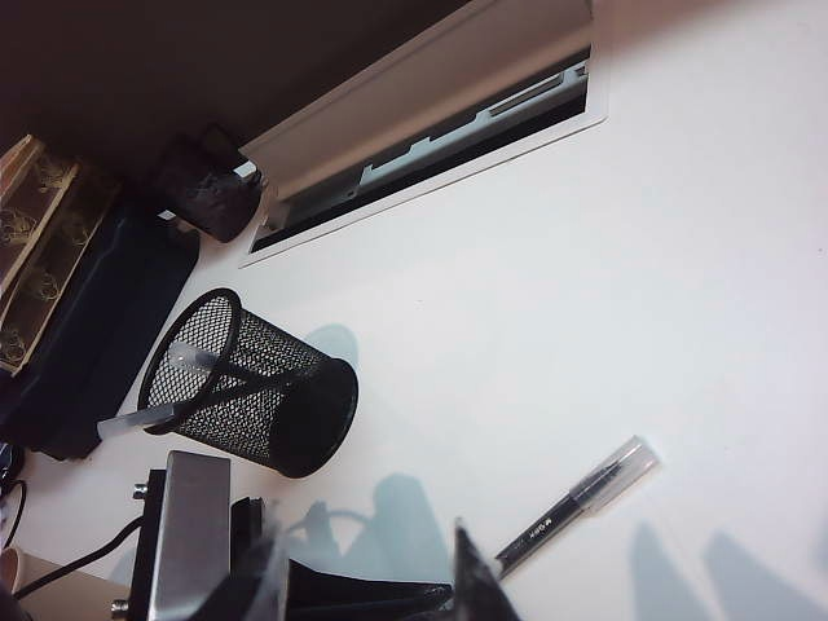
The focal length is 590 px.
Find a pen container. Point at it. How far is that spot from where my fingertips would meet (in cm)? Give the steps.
Where the fingertips would meet: at (366, 537), depth ≈ 9.6 cm
Pen container: at (263, 397), depth ≈ 33.8 cm
Forward = object depth − fingertip depth = 33.8 − 9.6 = 24.2 cm
Right of the fingertips ≈ -8.2 cm
Down from the fingertips ≈ 1.4 cm
Total distance = √(forward² + right² + down²) = √(24.2² + (-8.2)² + 1.4²) = 25.6 cm
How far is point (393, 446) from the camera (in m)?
0.334
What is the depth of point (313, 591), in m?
0.241
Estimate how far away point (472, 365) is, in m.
0.325
